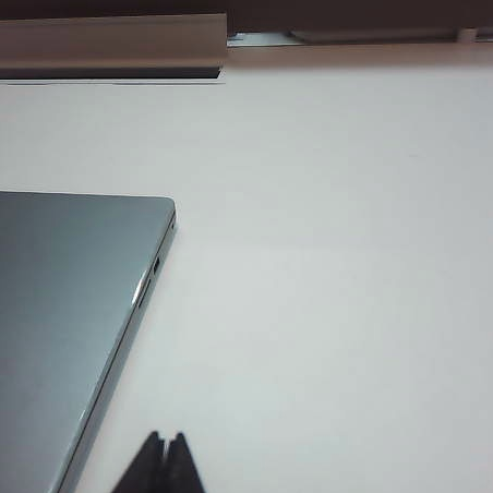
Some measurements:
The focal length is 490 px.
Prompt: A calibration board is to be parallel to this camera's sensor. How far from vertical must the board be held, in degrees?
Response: 36 degrees

